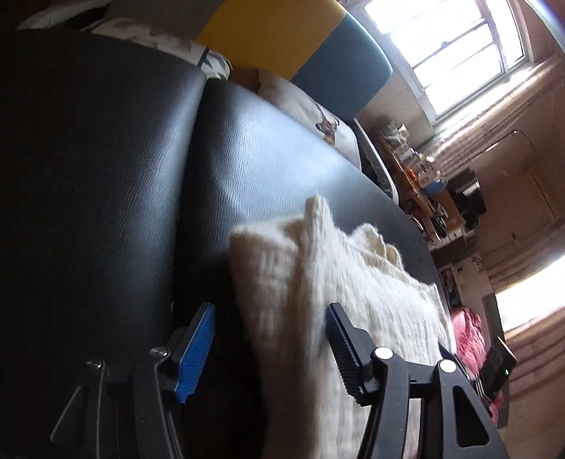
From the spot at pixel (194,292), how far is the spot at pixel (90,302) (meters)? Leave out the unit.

0.063

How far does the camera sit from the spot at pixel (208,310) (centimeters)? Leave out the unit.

10.7

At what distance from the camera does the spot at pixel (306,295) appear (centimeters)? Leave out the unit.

11.3

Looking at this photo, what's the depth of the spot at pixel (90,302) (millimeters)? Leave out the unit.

82

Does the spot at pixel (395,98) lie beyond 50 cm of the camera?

yes

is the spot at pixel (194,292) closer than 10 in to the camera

yes

